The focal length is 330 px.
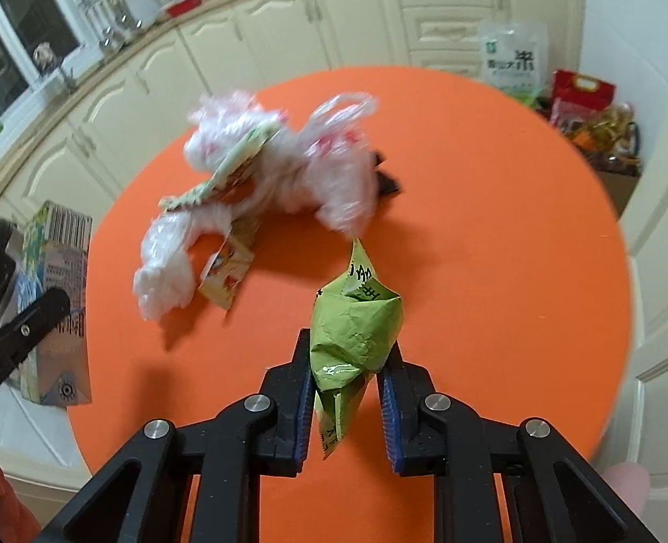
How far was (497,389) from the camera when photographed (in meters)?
0.164

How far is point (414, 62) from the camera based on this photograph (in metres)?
1.367

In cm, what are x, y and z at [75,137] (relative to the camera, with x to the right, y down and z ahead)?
(-120.6, -60.8, 110.3)

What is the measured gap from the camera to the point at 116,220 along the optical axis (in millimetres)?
380

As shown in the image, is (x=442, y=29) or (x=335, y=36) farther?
(x=335, y=36)

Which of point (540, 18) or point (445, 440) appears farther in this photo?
point (540, 18)

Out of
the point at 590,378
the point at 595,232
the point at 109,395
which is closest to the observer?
the point at 590,378

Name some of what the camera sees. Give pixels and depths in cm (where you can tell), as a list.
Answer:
- yellow wrapper [229, 271]: 25.0 cm
- table [507, 261]: 20.5 cm
- crumpled clear plastic bag [292, 163]
- carton [54, 255]
- rice bag [513, 56]: 106.3 cm
- crumpled green wrapper [355, 318]: 9.3 cm

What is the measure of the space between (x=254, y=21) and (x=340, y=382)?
75.64 inches

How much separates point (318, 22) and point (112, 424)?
1752mm

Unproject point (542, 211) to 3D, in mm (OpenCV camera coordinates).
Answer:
(161, -46, 216)

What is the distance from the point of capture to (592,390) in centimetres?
14.2

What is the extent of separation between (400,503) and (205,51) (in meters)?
2.214

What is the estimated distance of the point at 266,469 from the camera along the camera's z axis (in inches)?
2.68

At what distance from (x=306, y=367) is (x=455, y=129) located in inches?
11.34

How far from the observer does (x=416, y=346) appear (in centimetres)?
19.3

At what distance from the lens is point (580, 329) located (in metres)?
0.164

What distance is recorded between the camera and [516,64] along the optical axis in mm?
1086
